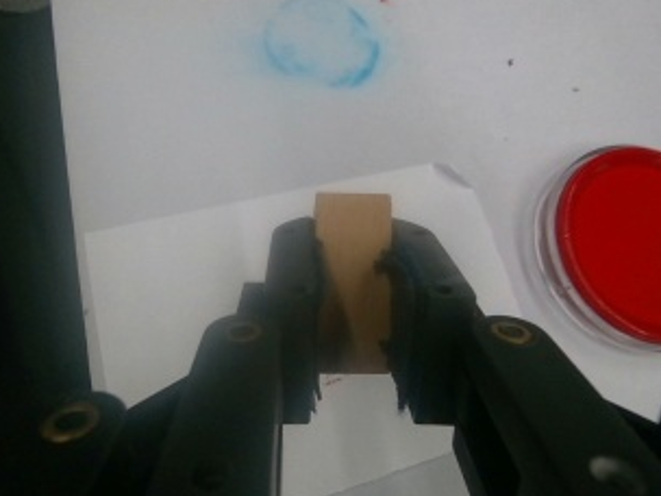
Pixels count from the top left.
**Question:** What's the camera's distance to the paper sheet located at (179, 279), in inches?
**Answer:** Roughly 6.4 in.

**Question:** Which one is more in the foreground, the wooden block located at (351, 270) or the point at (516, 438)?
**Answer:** The point at (516, 438).

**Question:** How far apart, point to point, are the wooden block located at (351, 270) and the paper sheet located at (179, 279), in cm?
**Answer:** Roughly 8.9 cm.

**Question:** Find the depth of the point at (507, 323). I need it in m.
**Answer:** Roughly 0.076 m.

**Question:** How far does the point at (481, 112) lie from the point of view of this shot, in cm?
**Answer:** Roughly 19.9 cm.

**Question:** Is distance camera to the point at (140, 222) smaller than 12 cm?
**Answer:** No.

